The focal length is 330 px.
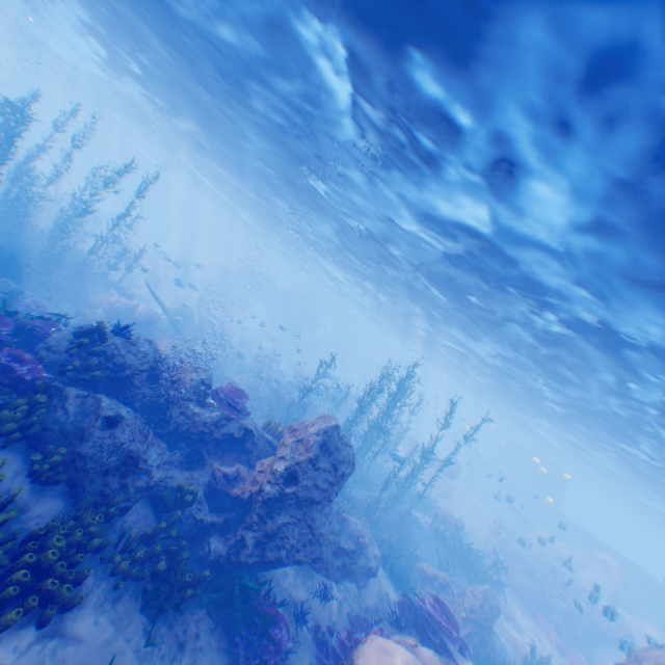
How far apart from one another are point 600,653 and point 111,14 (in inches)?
1753

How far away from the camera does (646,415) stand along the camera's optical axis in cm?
1620

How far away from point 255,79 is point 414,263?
11.2m

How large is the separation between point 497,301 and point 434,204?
21.4 ft

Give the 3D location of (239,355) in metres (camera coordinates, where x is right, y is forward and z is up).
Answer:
(-5.97, 21.36, -1.50)

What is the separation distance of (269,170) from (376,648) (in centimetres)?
2227

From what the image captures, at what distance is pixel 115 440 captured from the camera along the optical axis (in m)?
6.96

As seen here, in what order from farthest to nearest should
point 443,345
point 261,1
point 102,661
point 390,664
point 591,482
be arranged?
point 591,482
point 443,345
point 261,1
point 390,664
point 102,661

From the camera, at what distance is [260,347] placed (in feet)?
77.0

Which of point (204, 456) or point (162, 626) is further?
point (204, 456)

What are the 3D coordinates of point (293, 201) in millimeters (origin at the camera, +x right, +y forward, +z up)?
(-2714, 23156, 9154)

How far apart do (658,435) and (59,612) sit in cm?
2481

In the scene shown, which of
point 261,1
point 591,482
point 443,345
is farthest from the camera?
point 591,482

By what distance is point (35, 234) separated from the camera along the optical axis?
2061cm

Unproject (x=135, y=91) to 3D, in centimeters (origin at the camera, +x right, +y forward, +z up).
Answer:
(-1480, 2498, 1807)

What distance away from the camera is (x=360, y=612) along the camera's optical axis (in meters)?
9.38

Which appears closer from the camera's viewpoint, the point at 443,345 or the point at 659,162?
the point at 659,162

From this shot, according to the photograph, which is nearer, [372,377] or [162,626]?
[162,626]

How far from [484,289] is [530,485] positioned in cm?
4003

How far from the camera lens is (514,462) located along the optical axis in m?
47.2

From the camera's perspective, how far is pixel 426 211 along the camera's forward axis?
1298 centimetres

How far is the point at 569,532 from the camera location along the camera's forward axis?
35.9 meters

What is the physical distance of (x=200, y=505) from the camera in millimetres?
8227
